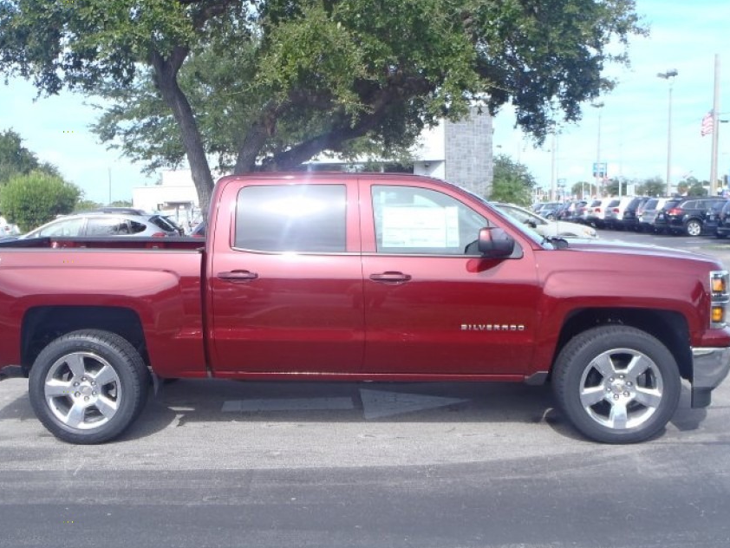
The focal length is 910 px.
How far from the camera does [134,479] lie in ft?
19.8

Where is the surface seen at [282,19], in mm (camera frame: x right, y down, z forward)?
(-1184, -3633, 12988)

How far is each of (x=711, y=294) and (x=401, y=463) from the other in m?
2.55

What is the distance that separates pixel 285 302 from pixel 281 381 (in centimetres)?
70

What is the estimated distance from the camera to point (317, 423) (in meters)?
7.41

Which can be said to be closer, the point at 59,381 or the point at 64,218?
the point at 59,381

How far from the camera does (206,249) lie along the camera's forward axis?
6.73 metres

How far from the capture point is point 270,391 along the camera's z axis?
27.8ft

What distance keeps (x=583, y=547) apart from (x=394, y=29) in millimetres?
9228

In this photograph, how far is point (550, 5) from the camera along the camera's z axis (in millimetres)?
14636

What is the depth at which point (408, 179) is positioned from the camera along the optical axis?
686 centimetres

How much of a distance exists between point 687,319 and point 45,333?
489cm

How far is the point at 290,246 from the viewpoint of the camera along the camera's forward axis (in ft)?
22.1

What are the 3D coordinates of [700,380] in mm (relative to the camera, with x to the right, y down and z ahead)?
(2427, 771, 6649)

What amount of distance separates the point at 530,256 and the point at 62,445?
3.79m

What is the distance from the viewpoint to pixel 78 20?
480 inches

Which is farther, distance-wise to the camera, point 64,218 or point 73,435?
point 64,218

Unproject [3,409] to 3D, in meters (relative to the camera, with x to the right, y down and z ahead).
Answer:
(-3.20, 1.20, 7.91)

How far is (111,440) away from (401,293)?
2484 mm

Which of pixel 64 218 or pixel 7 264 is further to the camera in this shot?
pixel 64 218

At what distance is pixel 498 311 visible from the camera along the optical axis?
660 centimetres
